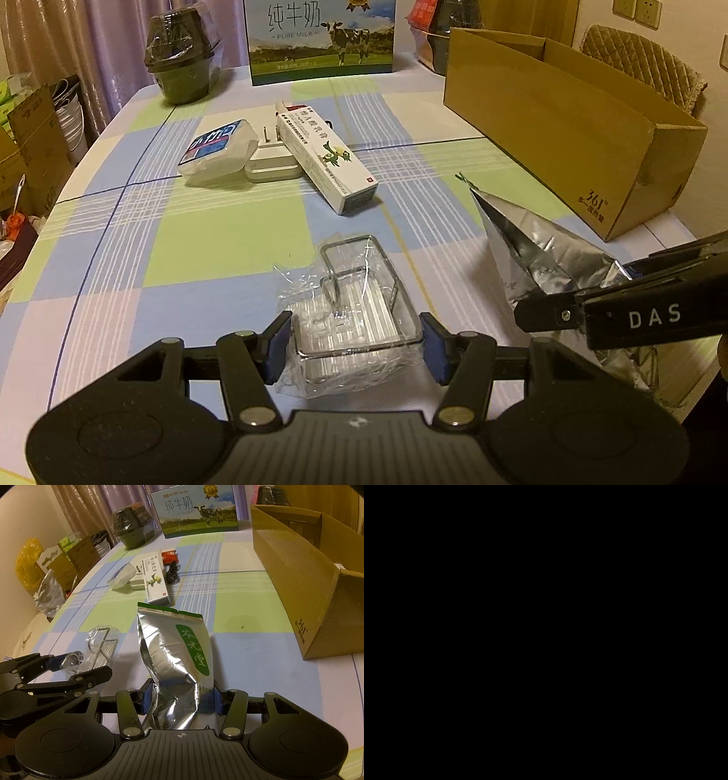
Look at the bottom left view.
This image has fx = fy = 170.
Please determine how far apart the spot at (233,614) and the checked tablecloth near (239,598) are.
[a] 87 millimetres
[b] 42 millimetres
[b] 42 millimetres
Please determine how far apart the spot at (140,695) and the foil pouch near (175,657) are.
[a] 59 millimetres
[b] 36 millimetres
[b] 36 millimetres
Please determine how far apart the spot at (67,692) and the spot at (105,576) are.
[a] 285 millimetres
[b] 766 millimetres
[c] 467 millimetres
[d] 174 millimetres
[c] 467 millimetres
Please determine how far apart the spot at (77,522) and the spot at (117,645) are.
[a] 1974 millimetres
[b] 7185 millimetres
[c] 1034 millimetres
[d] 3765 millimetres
[a] 1974 millimetres
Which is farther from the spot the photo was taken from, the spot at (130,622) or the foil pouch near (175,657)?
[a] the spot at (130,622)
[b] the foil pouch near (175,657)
[a] the spot at (130,622)
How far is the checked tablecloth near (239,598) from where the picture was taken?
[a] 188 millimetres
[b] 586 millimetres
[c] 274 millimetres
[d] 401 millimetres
[c] 274 millimetres
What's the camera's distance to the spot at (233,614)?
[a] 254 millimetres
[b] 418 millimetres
[a] 254 millimetres
